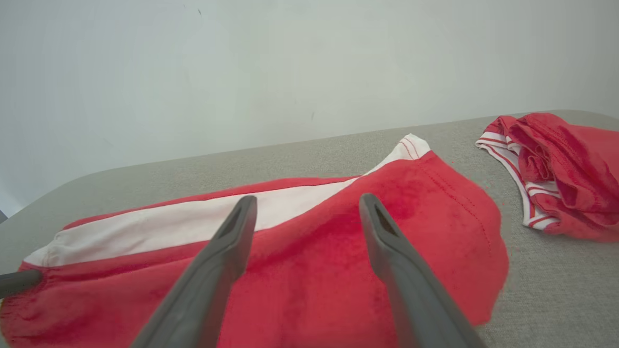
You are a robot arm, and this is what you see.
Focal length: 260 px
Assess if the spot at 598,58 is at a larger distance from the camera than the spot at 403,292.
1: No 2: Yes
2
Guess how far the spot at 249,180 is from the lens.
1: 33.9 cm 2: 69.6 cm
1
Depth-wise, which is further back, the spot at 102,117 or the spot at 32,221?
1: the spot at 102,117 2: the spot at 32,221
1
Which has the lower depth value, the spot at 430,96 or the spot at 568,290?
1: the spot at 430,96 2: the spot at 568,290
2
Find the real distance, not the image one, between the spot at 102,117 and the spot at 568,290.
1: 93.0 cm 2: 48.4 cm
1
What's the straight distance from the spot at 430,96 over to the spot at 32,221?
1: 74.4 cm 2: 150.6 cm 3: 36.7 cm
1
